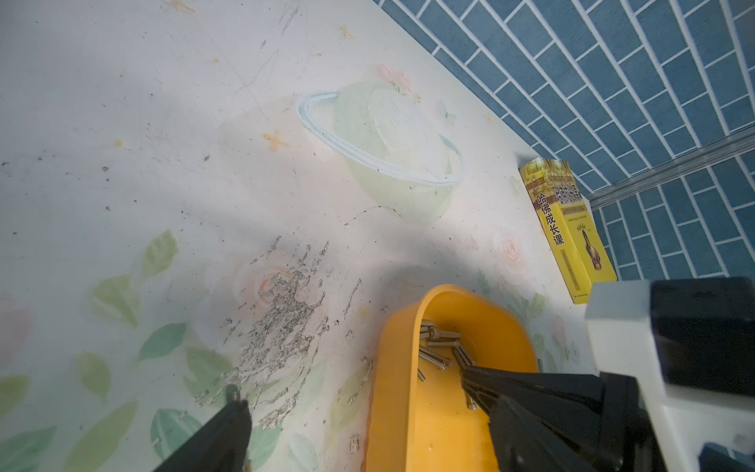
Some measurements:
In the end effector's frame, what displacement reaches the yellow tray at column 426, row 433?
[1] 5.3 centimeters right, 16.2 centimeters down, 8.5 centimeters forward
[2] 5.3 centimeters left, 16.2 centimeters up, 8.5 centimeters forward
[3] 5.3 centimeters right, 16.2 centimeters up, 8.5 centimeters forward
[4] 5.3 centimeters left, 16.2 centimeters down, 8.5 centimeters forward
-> [1]
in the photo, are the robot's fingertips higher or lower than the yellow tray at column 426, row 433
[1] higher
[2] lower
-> [1]
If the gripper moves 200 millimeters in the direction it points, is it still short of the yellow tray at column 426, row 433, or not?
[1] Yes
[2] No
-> [2]
